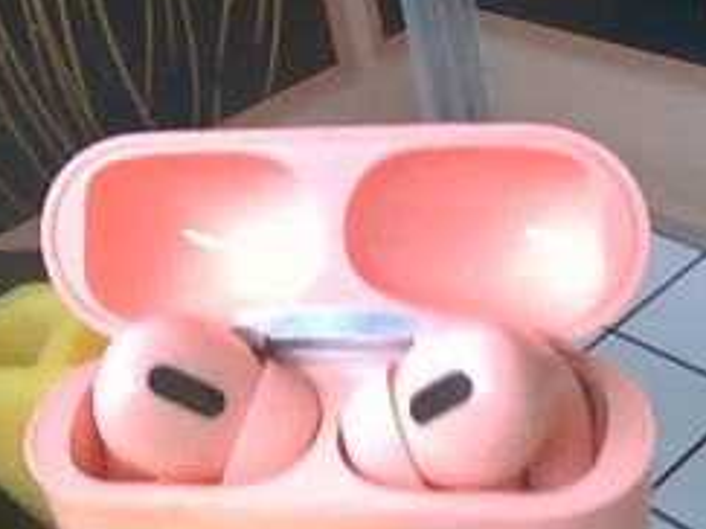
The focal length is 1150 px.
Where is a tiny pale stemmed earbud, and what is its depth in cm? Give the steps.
Location: (480, 408)
Endpoints: (347, 406), (588, 406)
Span in the image = 588 - 347 = 241 px
True span ≈ 2.2 cm
Distance = focal length · true span / span in the image = 1150 · 2.2 / 241 = 10.5 cm
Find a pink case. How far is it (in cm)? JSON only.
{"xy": [506, 222], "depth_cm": 11.2}
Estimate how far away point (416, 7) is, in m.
0.88
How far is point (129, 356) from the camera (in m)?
0.11
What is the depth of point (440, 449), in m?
0.10
